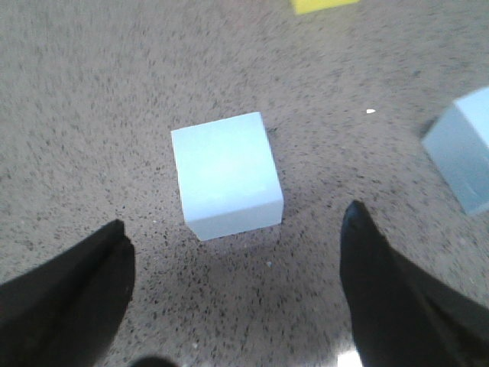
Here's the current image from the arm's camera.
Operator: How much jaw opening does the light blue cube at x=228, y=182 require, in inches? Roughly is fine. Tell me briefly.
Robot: Best guess: 2 in.
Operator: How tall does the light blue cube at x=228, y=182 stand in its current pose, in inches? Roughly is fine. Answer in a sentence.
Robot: It's 2 in tall.
